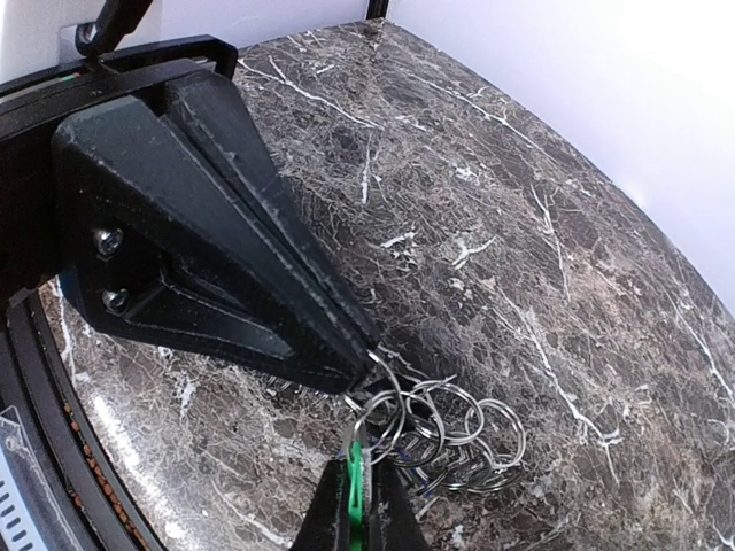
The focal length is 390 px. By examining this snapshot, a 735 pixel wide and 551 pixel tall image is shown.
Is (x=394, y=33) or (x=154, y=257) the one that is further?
(x=394, y=33)

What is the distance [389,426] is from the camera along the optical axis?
27.6 centimetres

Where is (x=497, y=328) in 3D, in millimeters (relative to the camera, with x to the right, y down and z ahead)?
(129, 48, 343)

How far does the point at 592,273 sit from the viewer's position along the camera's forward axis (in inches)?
15.81

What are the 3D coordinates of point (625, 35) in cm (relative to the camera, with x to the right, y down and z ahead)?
(38.6, -34.8, 40.0)

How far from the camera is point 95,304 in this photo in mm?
86

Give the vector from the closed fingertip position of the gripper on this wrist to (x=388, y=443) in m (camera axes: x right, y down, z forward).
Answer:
(0.023, 0.068, 0.173)

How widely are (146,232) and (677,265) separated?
2.085 feet

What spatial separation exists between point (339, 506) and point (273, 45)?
25.63 inches

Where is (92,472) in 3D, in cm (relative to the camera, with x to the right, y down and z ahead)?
(-19.8, 14.6, 22.4)

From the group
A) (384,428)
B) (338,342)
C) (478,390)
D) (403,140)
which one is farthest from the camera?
(403,140)

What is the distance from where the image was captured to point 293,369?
87mm

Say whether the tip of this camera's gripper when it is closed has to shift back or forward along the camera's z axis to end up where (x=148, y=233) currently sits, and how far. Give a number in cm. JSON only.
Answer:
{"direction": "back", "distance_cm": 2.6}

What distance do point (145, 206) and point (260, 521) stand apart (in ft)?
0.818

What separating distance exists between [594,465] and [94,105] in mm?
404

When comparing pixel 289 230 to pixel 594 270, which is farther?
pixel 594 270

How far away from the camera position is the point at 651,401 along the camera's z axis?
326 mm

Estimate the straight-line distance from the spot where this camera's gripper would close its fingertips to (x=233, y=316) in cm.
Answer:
5.2

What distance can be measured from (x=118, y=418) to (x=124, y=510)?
0.231 ft

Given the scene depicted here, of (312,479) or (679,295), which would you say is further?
(679,295)

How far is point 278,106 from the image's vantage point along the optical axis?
46.2 centimetres

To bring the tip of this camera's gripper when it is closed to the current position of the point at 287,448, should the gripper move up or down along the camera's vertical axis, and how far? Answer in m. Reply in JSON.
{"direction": "down", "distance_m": 0.072}

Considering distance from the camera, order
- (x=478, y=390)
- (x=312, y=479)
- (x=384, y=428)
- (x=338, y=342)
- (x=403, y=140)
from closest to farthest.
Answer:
(x=338, y=342)
(x=312, y=479)
(x=384, y=428)
(x=478, y=390)
(x=403, y=140)

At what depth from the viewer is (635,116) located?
0.456 m

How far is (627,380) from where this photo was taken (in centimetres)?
33.5

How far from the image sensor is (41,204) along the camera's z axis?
0.064 meters

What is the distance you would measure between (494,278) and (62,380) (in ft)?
1.322
